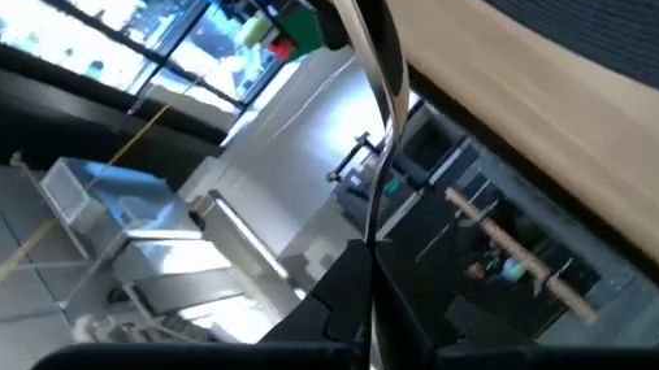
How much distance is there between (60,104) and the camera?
3478 mm

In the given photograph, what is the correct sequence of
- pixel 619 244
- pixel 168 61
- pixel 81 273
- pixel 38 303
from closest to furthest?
pixel 619 244
pixel 38 303
pixel 81 273
pixel 168 61

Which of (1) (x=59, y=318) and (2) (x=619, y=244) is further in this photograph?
(1) (x=59, y=318)

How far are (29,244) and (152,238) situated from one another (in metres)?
0.883

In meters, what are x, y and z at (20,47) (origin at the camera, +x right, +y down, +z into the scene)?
(-2.269, -1.011, 3.082)

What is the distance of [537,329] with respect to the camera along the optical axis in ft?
10.166

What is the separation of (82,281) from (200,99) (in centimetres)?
219.3

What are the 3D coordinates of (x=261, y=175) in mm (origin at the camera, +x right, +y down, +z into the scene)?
(-745, -101, 4663)

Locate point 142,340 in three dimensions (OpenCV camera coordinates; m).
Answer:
(-1.290, 1.075, 2.895)

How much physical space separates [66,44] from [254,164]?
6.829 feet

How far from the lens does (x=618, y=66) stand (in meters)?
0.194

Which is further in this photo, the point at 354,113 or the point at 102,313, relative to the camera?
the point at 354,113

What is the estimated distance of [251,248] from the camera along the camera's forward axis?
4197 mm

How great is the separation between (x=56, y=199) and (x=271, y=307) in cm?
207.4

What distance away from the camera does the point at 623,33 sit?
173mm

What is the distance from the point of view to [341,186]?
139.26 inches

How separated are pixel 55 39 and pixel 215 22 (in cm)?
135.7

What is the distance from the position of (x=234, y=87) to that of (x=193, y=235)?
1.742 metres

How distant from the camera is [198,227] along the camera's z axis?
4394 mm

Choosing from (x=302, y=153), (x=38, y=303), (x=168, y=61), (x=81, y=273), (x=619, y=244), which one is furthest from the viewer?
(x=302, y=153)

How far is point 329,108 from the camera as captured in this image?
454.8 centimetres

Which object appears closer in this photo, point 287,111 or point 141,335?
point 141,335

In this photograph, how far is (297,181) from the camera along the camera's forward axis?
14.680 feet
